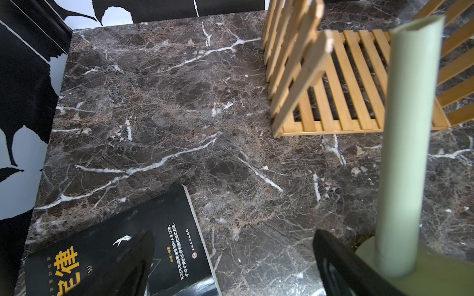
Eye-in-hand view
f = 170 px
Is the black book seen at column 123, row 251 within a radius of 40mm around the gripper fingertips? -> No.
